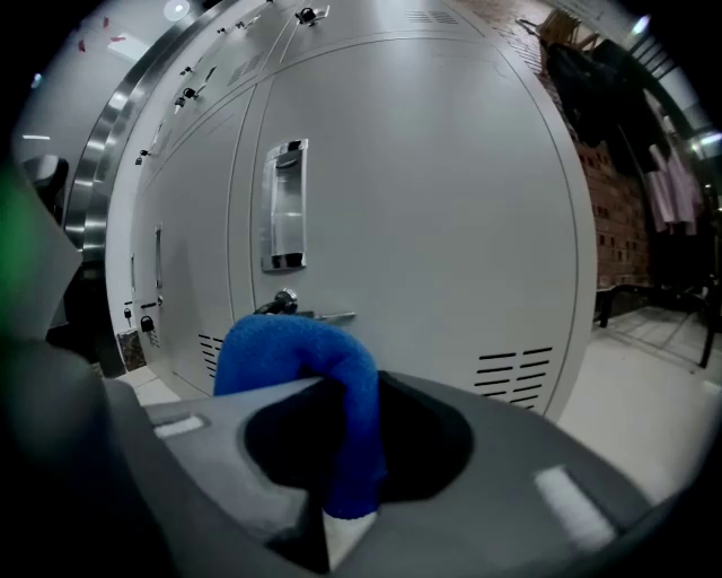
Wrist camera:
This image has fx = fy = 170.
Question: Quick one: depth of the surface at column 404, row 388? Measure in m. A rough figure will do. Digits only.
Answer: 0.08

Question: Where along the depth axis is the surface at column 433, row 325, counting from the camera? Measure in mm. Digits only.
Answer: 103

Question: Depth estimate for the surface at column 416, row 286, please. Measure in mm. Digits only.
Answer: 103

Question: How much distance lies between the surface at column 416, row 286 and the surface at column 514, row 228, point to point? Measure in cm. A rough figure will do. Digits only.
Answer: 8

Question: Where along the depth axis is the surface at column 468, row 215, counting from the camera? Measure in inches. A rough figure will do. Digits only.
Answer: 4

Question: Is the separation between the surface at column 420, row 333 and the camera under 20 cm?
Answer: Yes.

